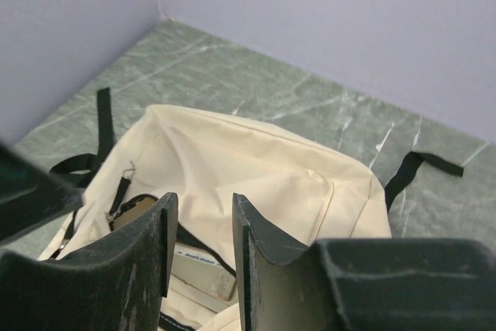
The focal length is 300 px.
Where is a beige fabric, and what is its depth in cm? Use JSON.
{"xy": [206, 155], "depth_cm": 37.3}
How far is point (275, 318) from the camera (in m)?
0.061
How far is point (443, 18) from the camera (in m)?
0.366
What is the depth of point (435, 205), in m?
0.391
